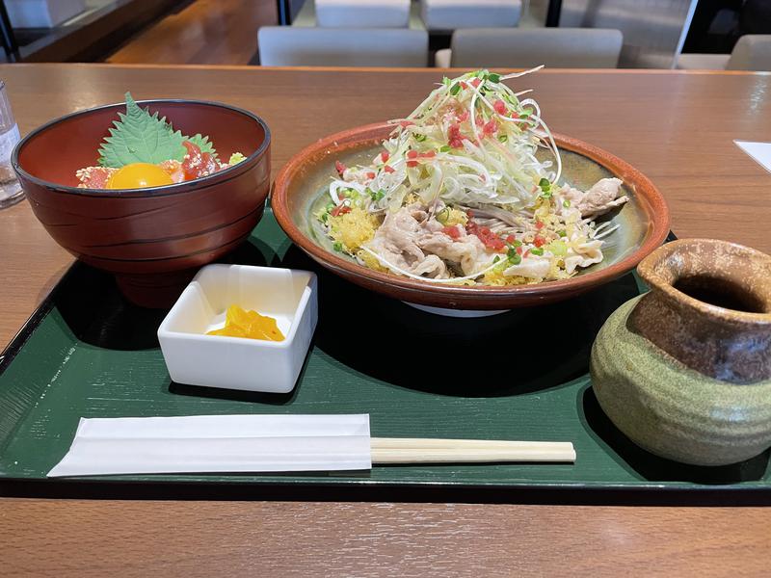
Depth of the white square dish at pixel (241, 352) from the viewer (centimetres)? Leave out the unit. 33.3
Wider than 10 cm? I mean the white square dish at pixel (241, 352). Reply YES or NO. NO
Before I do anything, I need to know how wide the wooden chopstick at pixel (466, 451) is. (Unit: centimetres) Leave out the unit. 0.9
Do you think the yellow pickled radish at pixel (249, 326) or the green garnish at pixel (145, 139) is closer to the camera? yellow pickled radish
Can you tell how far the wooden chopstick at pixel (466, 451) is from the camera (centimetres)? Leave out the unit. 31.1
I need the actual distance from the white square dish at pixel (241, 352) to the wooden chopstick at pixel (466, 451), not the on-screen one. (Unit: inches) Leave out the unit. 4.2
